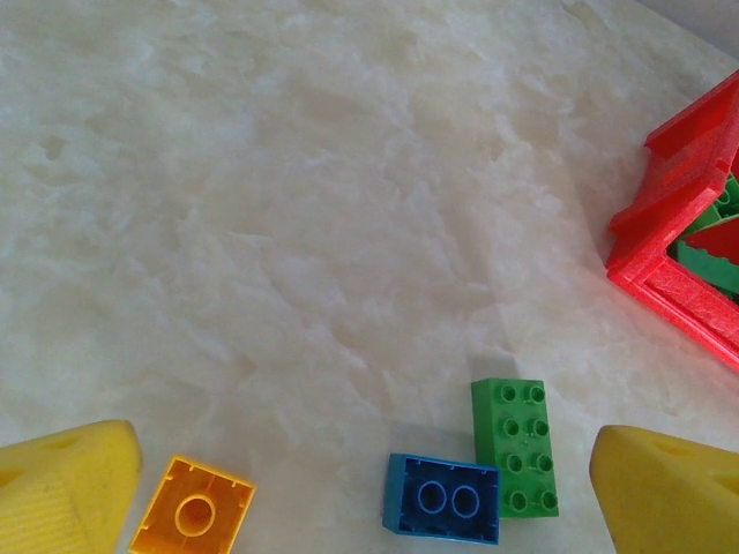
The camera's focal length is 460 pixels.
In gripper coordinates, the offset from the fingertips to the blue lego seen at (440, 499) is 0.03 meters to the right, 0.10 meters down and 0.07 meters forward.
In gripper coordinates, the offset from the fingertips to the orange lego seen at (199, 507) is 0.06 meters to the left, 0.07 meters down and 0.04 meters forward.
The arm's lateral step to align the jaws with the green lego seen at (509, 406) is 0.07 meters to the right.
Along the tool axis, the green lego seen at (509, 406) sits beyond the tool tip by 0.10 meters.
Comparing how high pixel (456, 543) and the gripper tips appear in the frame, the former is lower.
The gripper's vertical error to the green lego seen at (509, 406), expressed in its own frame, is 0.08 meters down.
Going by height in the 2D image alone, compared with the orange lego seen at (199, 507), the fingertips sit higher.
